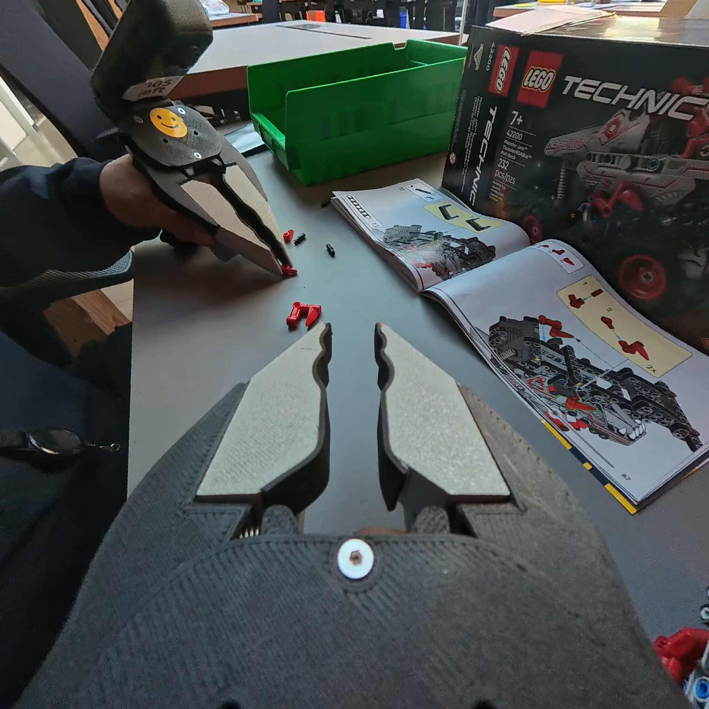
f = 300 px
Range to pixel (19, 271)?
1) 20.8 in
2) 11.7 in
2)
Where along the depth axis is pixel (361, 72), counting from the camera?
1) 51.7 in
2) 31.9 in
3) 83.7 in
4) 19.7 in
4)
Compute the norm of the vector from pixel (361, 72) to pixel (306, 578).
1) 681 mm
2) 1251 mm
1)
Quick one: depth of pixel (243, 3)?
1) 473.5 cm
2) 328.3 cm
1)
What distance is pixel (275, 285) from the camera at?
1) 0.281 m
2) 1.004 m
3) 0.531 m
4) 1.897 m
1)
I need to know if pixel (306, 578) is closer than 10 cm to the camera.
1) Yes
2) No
1)
